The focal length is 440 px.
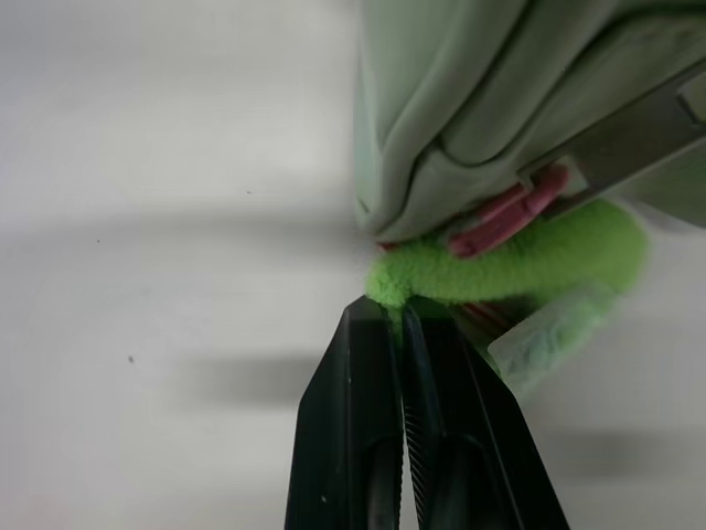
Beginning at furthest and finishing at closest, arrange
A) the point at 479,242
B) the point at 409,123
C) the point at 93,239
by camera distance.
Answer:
1. the point at 93,239
2. the point at 479,242
3. the point at 409,123

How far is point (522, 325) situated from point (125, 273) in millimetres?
101

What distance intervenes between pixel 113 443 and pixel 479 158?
0.377 ft

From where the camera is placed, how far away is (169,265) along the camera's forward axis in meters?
0.117

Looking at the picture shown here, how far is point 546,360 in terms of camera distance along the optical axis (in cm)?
9.7

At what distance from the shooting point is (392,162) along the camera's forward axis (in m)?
0.070

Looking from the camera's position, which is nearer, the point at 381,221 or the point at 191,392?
the point at 381,221

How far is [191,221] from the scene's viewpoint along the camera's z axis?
117 millimetres

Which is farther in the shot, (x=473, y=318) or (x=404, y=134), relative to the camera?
(x=473, y=318)

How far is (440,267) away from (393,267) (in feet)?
0.037

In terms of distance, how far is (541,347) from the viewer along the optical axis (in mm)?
96

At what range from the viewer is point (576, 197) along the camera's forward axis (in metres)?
0.079

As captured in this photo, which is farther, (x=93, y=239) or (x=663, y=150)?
(x=93, y=239)

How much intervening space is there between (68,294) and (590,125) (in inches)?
4.97

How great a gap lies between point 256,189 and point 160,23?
5.3 cm

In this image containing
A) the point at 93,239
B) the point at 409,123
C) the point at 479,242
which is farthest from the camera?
the point at 93,239

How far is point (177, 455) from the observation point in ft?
0.380

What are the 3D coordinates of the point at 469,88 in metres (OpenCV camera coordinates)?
(0.017, -0.025, 0.060)

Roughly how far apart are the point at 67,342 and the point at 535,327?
11.8cm

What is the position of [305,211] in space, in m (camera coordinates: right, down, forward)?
(-0.012, -0.015, 0.120)

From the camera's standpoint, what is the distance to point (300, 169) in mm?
120

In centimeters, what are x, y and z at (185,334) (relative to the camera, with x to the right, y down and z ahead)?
(-4.4, 1.9, 11.7)

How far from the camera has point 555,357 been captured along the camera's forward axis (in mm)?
98
